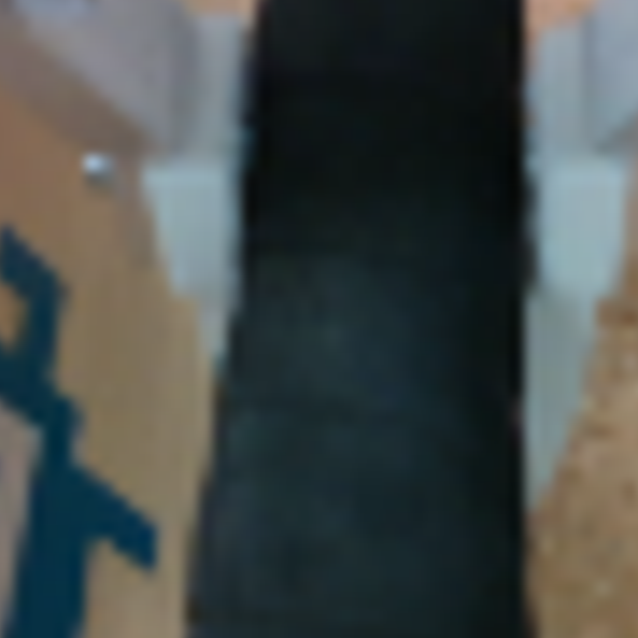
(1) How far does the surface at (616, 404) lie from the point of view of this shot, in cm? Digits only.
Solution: 29.1
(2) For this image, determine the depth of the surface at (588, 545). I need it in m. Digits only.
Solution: 0.278
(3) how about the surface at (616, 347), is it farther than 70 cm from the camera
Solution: no
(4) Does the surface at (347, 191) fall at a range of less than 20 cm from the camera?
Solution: yes
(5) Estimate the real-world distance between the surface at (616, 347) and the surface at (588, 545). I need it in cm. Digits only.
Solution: 4.3
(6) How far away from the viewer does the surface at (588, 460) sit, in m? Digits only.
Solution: 0.287
